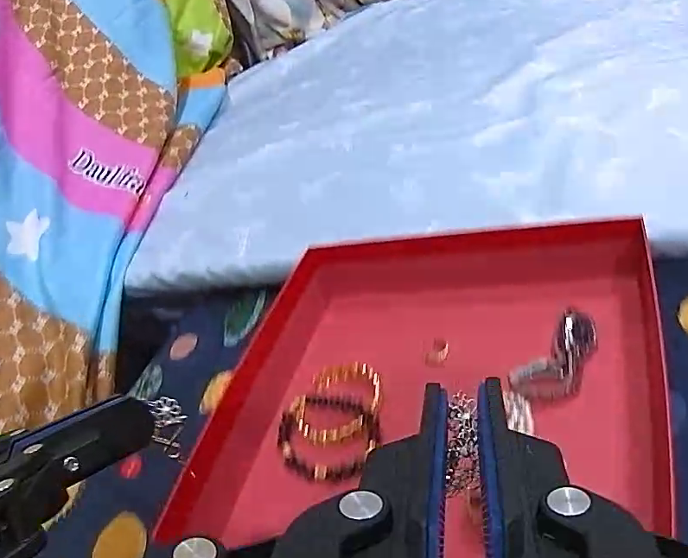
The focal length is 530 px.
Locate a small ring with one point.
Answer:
[436, 351]

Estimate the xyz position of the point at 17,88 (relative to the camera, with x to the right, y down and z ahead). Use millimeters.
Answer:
(-447, -239, 583)

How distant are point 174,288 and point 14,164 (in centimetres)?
29.4

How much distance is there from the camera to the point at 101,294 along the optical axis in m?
0.510

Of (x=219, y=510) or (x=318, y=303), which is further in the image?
(x=318, y=303)

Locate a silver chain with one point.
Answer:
[461, 440]

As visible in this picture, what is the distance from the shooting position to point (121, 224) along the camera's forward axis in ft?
1.868

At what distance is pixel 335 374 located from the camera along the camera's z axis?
35.3 centimetres

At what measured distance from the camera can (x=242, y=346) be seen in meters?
0.428

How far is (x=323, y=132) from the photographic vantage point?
1.982 feet

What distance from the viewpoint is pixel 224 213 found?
531mm

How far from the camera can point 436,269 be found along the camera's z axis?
372mm

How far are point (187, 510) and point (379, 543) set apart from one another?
232 mm

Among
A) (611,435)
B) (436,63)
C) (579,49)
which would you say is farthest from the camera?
(436,63)

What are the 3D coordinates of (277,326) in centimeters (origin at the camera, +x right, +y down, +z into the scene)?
(-4.5, 3.2, 36.3)

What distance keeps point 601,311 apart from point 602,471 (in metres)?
0.115

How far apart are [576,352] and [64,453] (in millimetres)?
260

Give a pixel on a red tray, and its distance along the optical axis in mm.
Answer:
(235, 423), 314 mm

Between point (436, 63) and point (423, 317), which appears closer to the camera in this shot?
point (423, 317)

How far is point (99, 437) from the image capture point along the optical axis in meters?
0.155
